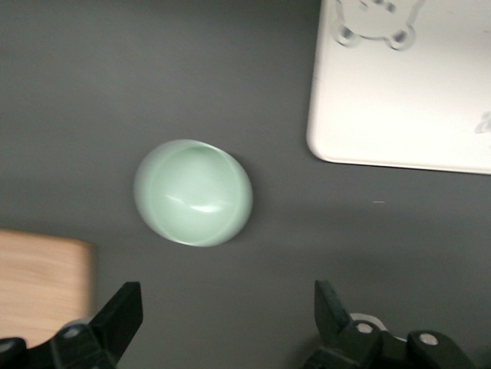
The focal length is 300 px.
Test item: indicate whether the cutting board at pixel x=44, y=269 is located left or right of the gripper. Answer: left
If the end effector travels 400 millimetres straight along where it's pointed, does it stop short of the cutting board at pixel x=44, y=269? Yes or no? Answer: no
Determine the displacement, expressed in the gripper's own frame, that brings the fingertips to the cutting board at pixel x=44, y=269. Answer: left: 299 millimetres / down: 87 millimetres / forward: 278 millimetres
